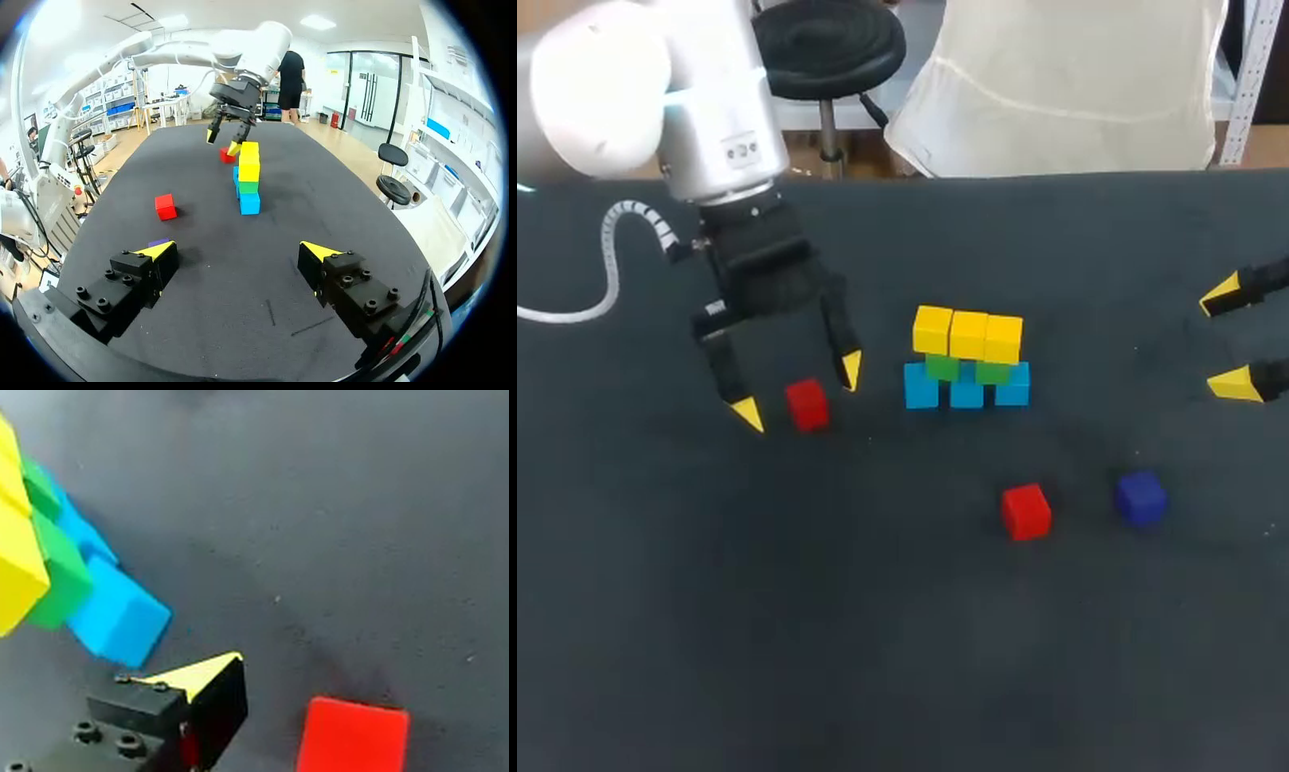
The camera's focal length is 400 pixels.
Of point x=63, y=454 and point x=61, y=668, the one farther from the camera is point x=63, y=454.
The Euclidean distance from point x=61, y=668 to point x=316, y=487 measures 15.4 centimetres.
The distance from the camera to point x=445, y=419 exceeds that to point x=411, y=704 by 3.4 centimetres.
